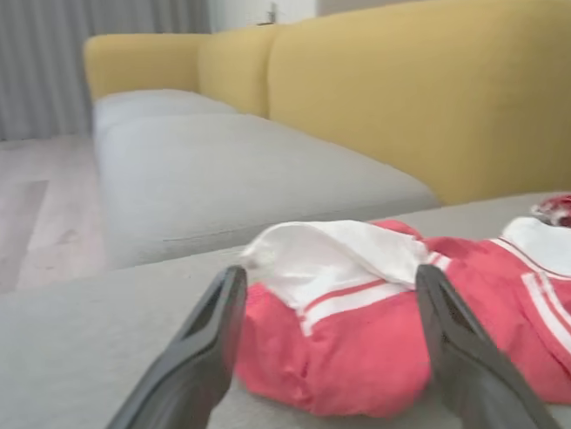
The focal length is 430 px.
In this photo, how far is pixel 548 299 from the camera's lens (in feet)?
0.826

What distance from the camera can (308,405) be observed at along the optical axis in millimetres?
207

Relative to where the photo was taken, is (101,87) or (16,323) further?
(101,87)

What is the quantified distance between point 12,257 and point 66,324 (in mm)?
1213

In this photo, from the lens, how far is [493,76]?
27.07 inches

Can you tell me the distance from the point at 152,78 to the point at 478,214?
249.5 centimetres

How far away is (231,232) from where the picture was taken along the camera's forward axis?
0.608 meters

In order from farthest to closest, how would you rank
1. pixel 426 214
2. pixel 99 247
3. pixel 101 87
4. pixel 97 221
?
1. pixel 101 87
2. pixel 97 221
3. pixel 99 247
4. pixel 426 214

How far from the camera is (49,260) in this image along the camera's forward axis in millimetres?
1316

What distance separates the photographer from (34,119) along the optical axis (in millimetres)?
3271

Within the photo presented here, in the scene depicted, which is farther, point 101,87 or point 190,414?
point 101,87

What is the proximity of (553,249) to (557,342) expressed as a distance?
0.166 metres

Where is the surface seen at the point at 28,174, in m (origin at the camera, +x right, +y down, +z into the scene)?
(-1.294, -0.196, 2.279)

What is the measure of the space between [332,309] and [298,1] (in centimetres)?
203.8

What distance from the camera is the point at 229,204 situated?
25.80 inches

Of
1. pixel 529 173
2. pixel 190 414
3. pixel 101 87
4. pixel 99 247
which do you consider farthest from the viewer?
pixel 101 87

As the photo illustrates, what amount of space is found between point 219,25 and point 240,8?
0.554 metres

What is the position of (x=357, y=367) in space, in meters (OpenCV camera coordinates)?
(0.035, 0.074, 0.199)

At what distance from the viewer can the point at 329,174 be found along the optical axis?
766mm

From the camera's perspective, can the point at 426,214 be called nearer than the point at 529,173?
Yes

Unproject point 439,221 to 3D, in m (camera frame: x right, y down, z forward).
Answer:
(0.184, 0.008, 0.495)

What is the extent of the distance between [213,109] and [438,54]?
108.8 cm

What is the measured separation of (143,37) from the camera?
263.4 centimetres
